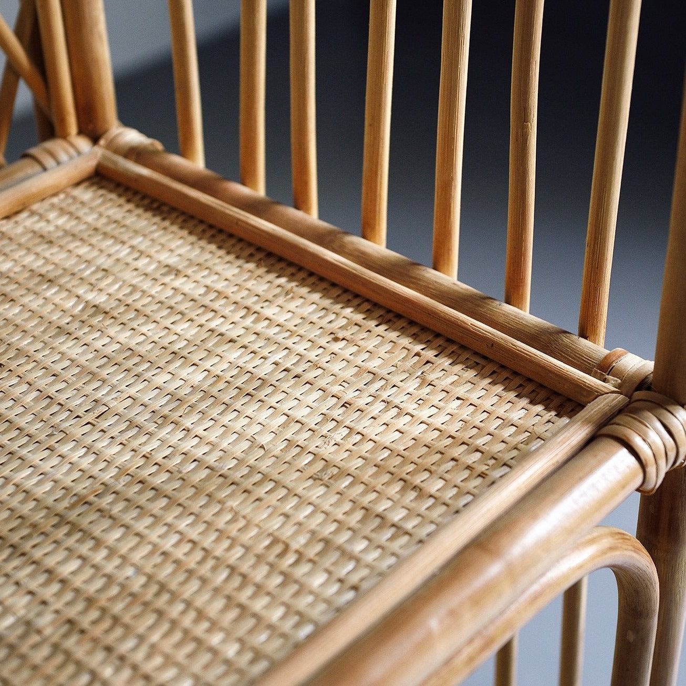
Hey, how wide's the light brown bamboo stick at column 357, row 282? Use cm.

1.3 centimetres

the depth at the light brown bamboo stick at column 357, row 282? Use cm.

81.7 centimetres

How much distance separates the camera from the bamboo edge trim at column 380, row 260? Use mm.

827 millimetres

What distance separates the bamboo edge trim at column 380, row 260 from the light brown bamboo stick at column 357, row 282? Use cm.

2.0 centimetres

